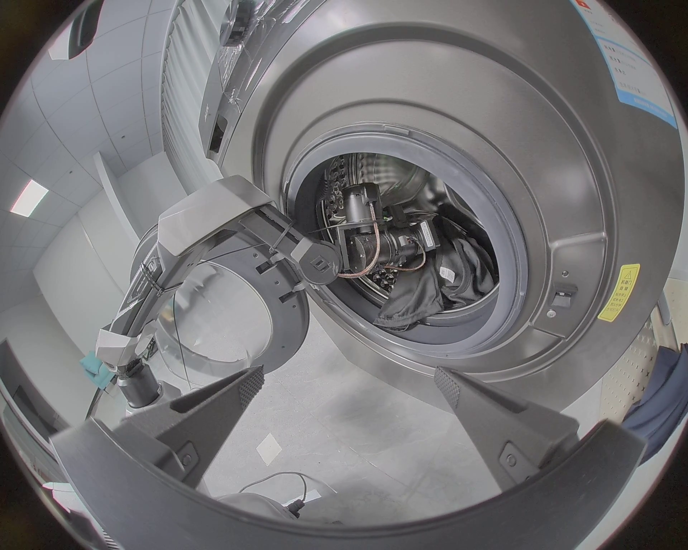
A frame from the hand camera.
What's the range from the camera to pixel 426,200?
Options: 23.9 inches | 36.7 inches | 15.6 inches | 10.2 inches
15.6 inches
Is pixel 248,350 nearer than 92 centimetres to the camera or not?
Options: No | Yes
Yes
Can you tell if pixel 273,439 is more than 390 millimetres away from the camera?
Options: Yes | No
Yes
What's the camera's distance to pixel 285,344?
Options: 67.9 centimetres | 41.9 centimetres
41.9 centimetres
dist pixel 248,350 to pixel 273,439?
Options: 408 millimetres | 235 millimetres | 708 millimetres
408 millimetres
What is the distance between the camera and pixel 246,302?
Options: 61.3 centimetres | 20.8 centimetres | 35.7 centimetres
35.7 centimetres
